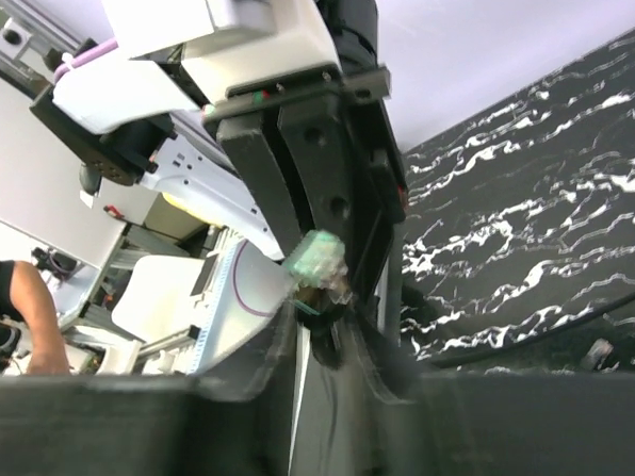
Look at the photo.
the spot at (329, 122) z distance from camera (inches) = 6.1
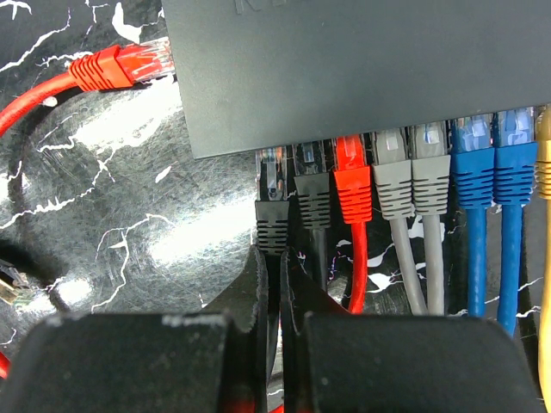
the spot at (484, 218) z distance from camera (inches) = 5.0
